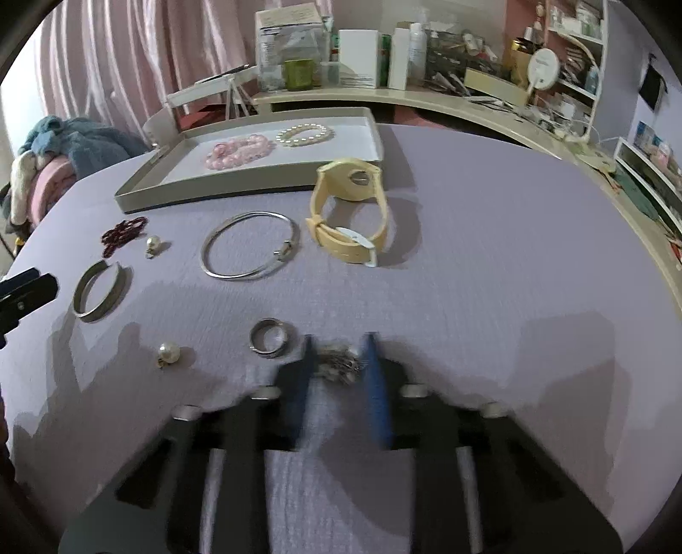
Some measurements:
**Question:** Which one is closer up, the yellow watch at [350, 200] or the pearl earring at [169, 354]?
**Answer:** Of the pearl earring at [169, 354] and the yellow watch at [350, 200], the one nearer the lens is the pearl earring.

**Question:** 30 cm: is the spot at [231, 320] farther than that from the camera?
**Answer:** No.

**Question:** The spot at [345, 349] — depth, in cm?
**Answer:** Relative to the camera, the spot at [345, 349] sits at a depth of 12.7 cm.

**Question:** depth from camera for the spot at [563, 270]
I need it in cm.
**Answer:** Measured from the camera, the spot at [563, 270] is 15.6 cm away.

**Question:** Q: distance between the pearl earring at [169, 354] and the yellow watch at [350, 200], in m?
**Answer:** The pearl earring at [169, 354] and the yellow watch at [350, 200] are 0.170 m apart.

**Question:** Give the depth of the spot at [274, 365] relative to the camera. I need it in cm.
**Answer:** In camera coordinates, the spot at [274, 365] has a depth of 12.3 cm.

